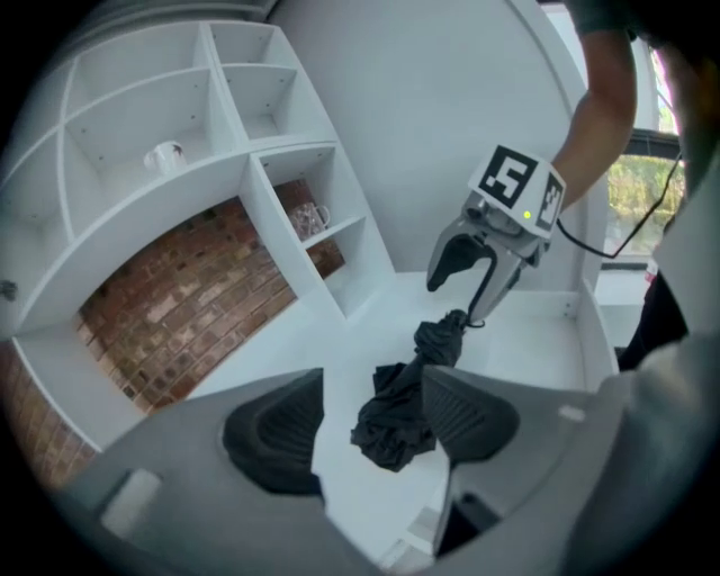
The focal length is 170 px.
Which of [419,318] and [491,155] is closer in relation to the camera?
[491,155]

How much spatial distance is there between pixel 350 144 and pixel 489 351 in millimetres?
1030

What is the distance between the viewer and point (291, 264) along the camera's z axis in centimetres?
46.6

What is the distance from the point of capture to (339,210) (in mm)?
611

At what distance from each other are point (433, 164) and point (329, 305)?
0.700m

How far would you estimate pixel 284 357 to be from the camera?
0.473 meters

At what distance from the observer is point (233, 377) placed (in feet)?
1.386

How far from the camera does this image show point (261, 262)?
587mm

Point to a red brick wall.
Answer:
[190, 305]

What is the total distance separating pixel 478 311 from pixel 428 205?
0.717 metres

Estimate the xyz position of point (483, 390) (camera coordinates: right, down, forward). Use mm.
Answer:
(50, 45, 58)

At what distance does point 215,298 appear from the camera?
0.465 metres

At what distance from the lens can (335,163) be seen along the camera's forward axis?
1.610ft

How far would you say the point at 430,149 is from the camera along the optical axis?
570mm

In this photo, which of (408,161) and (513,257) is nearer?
(513,257)

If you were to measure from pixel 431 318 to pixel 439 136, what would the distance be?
27.57 inches

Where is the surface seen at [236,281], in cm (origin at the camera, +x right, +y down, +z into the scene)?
(-46.5, -1.4, 52.0)

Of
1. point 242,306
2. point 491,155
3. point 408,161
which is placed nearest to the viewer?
point 491,155
